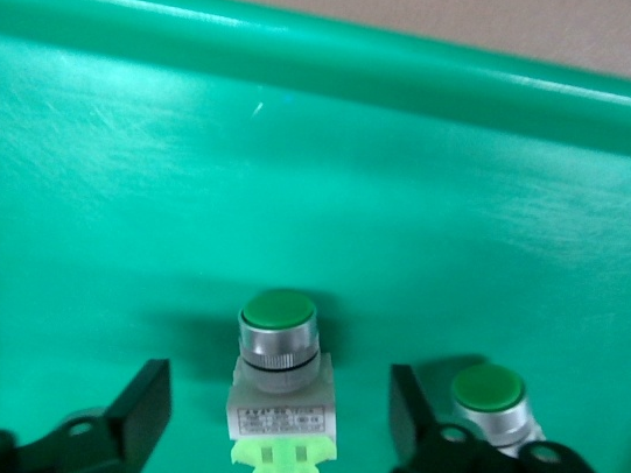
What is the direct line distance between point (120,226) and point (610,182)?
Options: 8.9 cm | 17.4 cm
17.4 cm

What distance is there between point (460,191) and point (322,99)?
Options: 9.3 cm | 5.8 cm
5.8 cm

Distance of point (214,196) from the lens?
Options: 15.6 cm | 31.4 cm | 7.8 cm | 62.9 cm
15.6 cm

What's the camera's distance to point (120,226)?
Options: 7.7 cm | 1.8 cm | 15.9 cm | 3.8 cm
15.9 cm

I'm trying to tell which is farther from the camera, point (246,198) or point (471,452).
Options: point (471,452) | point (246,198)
point (246,198)

